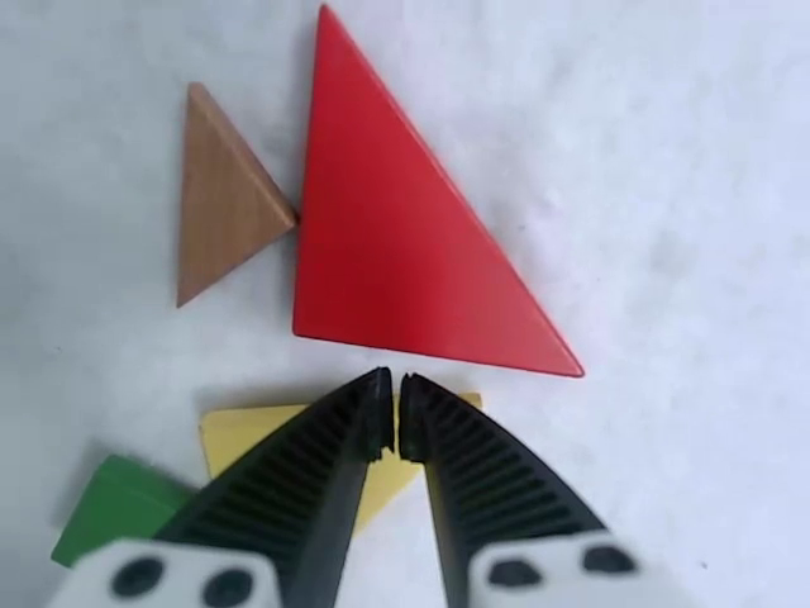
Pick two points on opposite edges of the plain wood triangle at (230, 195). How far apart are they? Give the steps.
True size: about 2.1 cm
Edges: (182, 194), (287, 198)
Size in the image = sqrt((287 - 182)^2 + (198 - 194)^2) = 105 px
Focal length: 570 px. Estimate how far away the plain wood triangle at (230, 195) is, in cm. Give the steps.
Distance from the camera = focal length * true size / size in the image = 570 * 2.1 / 105 = 11.4 cm
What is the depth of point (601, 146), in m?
0.12
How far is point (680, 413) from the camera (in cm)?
13.5
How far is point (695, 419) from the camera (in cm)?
13.5
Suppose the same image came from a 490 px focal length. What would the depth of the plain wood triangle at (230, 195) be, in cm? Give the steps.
Distance from the camera = focal length * true size / size in the image = 490 * 2.1 / 105 = 9.8 cm
